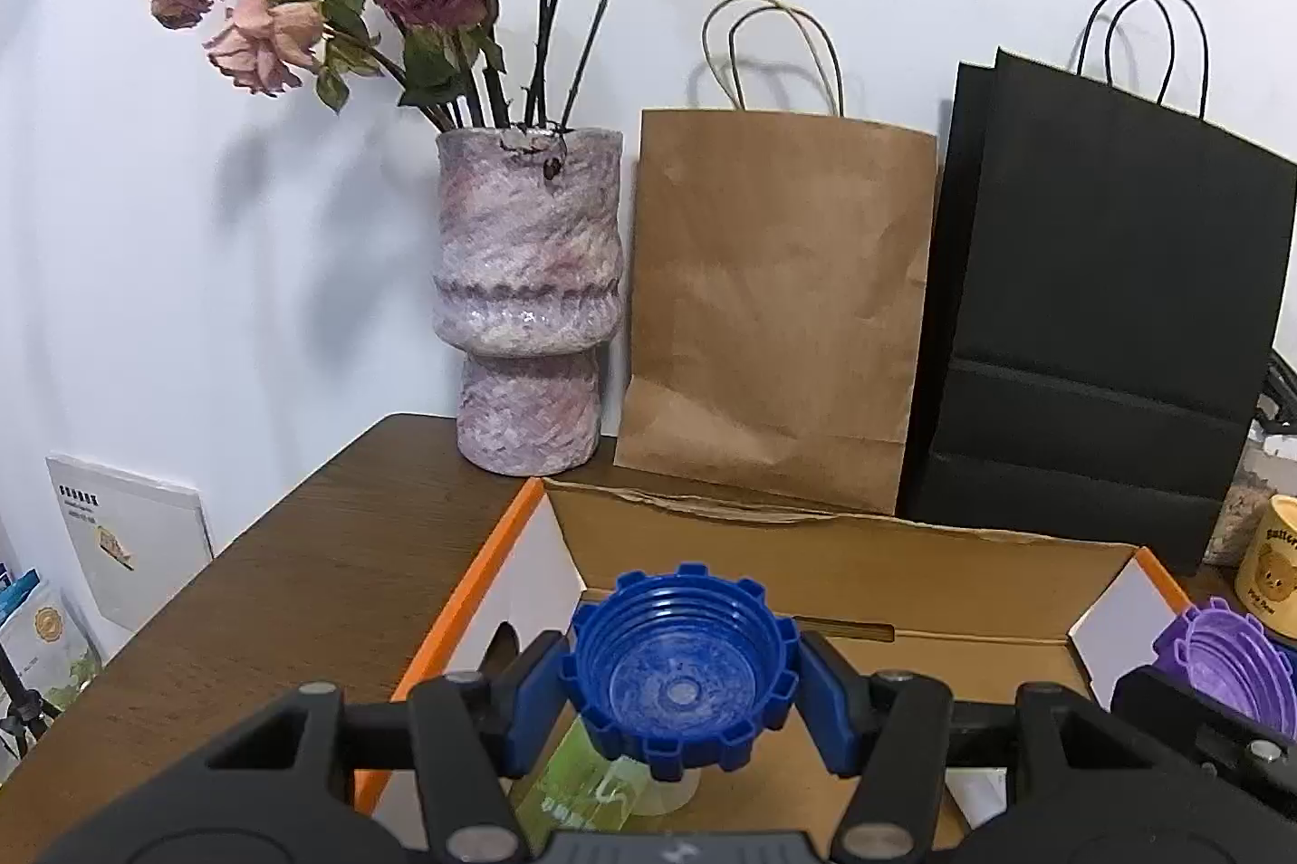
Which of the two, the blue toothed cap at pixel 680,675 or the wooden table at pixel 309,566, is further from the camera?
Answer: wooden table
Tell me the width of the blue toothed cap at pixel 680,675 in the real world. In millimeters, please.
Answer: 48
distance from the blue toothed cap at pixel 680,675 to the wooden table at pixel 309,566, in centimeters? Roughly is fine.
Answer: 30
